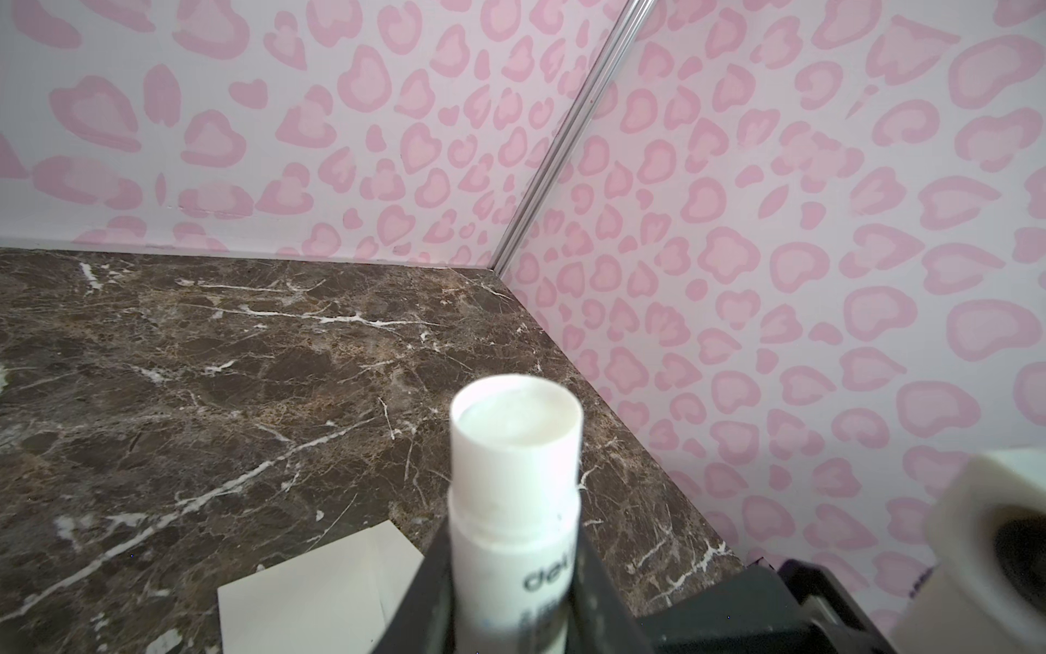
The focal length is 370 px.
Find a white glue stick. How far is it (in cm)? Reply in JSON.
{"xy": [514, 498], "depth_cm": 5.8}
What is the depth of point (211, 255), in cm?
46.2
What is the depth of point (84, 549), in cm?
23.5
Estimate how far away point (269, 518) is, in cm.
29.7
